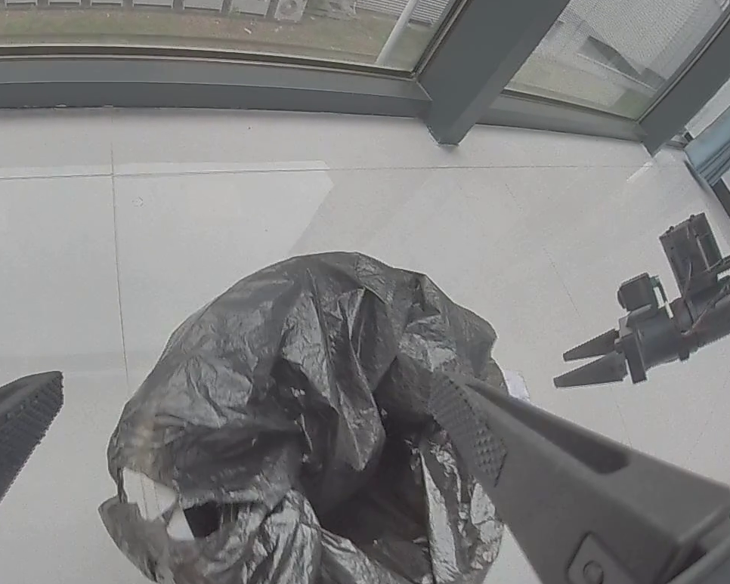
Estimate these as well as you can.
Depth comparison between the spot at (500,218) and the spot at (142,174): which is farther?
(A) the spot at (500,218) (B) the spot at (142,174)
A
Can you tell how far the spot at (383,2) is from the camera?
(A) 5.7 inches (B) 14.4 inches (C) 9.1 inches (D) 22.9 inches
D
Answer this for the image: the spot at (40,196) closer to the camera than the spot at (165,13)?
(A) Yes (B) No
A
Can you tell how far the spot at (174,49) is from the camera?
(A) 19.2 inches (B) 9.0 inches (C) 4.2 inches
A
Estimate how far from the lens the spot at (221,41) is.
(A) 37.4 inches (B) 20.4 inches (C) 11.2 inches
B
